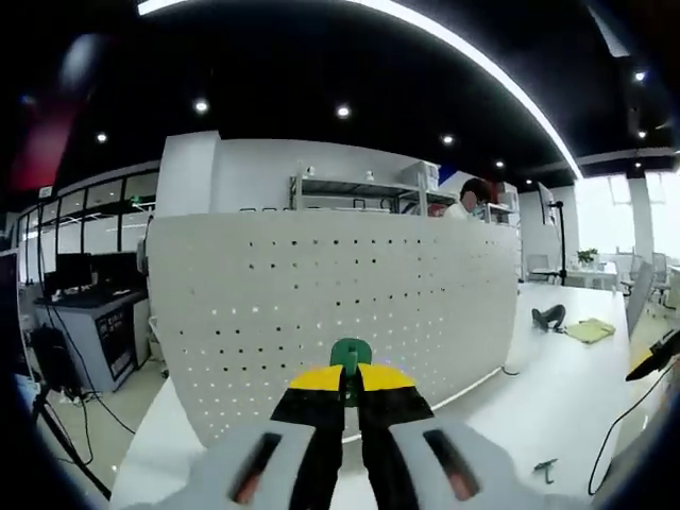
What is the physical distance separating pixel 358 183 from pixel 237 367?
2367 mm

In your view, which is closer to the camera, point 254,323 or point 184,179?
point 254,323

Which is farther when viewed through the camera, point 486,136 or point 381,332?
point 486,136

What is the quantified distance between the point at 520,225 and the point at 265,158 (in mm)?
5045

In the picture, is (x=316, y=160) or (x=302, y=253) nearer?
(x=302, y=253)

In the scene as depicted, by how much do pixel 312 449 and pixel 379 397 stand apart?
3.3 cm

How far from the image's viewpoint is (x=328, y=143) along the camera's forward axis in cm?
284.1

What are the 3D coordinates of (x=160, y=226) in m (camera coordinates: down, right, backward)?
(-0.040, -0.224, -0.202)

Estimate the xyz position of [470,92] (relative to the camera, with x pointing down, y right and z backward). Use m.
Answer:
(-2.159, 1.611, -1.967)

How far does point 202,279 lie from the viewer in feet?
0.734

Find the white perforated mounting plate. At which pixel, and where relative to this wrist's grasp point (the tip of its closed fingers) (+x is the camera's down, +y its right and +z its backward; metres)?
[319, 308], offset (0.010, -0.030, -0.149)

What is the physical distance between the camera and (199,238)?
0.221 metres

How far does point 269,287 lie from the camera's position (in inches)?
9.93

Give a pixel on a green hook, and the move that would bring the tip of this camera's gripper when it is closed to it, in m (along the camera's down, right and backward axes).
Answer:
(350, 354), offset (0.006, 0.005, -0.001)

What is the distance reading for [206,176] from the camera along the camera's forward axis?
6.603ft

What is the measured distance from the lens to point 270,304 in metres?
0.253

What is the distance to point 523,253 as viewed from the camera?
399.6cm

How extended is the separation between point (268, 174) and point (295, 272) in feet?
8.765

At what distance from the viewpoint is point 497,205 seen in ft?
11.407
